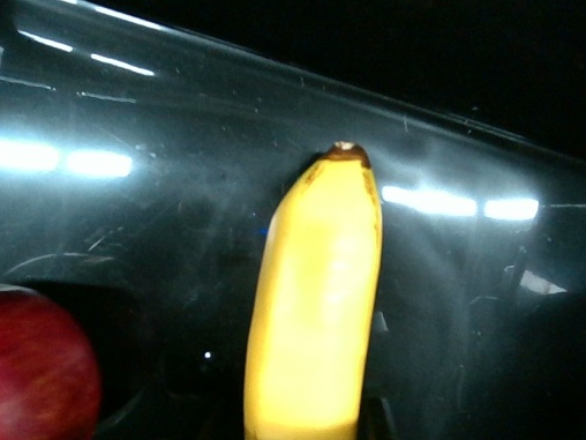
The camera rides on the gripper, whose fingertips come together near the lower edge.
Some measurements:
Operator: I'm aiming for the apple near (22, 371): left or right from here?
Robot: left
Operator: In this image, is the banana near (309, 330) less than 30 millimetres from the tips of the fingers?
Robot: Nope
